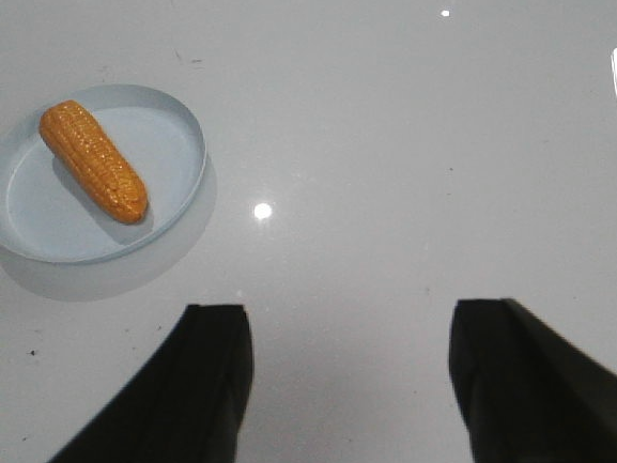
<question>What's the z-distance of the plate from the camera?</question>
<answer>That's 43.4 cm.</answer>
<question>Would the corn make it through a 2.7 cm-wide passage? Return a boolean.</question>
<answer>false</answer>
